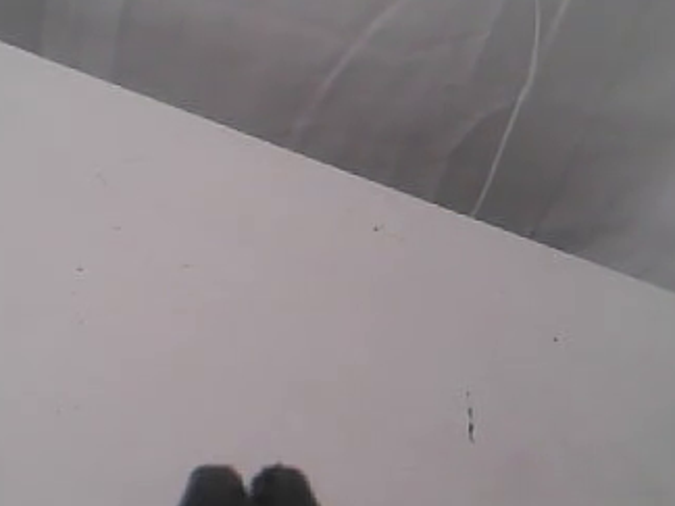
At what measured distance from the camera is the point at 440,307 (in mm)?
615

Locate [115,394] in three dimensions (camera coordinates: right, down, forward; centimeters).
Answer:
(-9.6, 6.1, 43.5)

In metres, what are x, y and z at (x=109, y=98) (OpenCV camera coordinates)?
(-0.160, -0.109, 0.712)

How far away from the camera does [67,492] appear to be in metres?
0.376

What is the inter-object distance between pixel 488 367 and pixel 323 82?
33.2 cm

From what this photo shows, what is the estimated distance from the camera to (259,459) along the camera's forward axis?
0.434 metres

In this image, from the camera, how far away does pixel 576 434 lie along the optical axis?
0.545m

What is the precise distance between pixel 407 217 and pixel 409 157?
13.4 cm

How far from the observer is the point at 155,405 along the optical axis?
438 mm

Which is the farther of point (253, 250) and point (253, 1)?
point (253, 1)

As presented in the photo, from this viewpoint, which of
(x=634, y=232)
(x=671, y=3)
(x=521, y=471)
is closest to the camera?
(x=521, y=471)

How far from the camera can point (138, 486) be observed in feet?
1.285

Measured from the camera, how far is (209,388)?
0.462 metres

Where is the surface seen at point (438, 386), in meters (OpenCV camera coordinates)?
(0.052, 0.069, 0.536)

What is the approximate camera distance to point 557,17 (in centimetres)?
77.9

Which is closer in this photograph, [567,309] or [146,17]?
[567,309]

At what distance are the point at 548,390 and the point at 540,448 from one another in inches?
2.37

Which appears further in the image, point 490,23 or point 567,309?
point 490,23

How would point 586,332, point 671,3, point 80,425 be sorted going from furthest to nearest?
1. point 671,3
2. point 586,332
3. point 80,425

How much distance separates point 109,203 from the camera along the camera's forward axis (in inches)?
22.84

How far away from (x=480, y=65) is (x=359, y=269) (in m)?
0.254

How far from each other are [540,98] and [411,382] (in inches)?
13.68

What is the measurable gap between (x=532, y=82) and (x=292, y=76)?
184 millimetres
